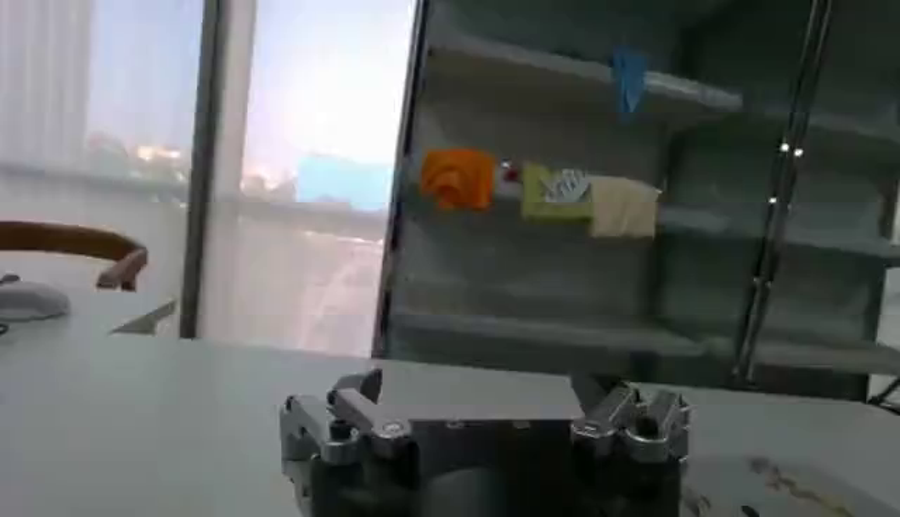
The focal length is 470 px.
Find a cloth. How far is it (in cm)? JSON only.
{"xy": [623, 198], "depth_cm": 123.0}
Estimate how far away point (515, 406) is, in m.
0.55
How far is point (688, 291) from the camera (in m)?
1.46
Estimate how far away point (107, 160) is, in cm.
163.2
